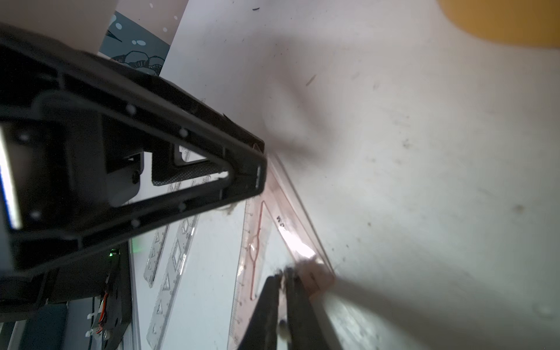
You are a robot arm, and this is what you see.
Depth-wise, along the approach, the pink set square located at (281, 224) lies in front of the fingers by 0.028 m.
